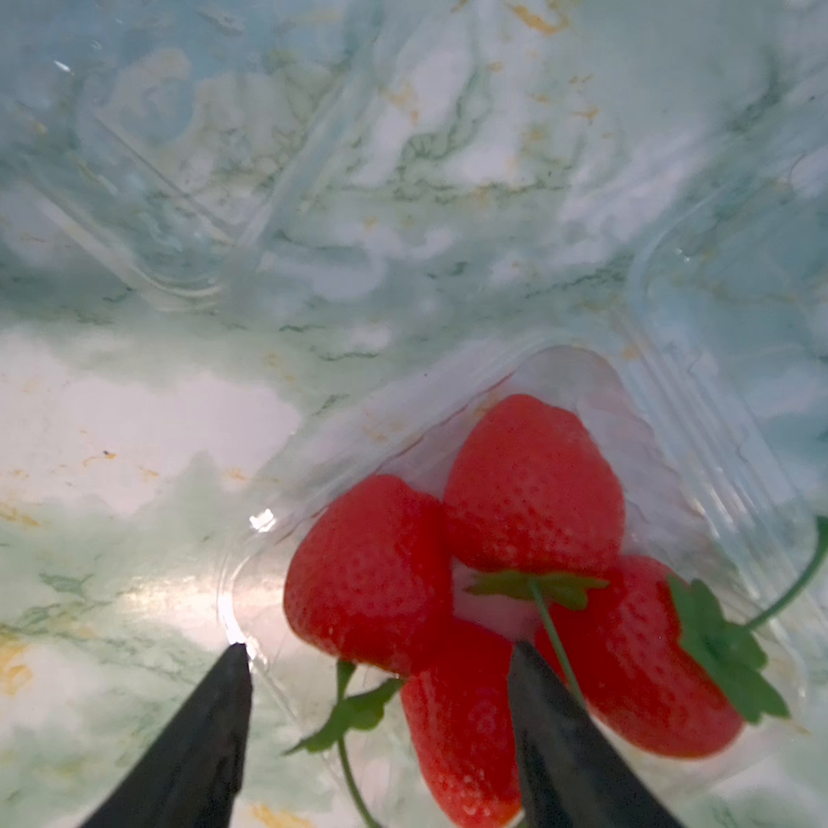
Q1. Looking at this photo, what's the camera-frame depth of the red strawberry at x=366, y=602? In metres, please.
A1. 0.099 metres

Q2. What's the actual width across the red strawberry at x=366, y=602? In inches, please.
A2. 1.4 inches

